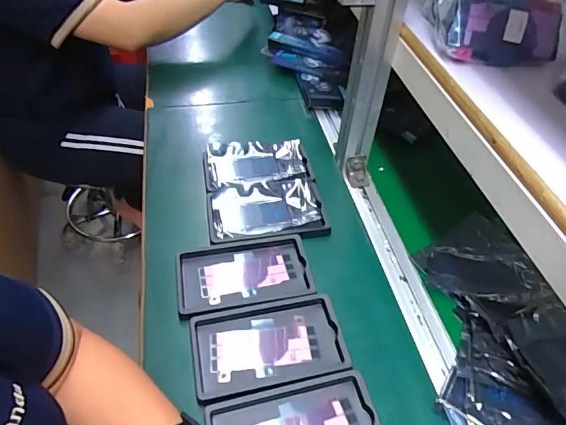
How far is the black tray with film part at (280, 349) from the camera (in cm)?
47.0
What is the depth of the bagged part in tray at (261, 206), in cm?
60.2
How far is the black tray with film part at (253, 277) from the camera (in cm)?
53.2
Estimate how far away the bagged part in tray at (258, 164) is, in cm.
66.5
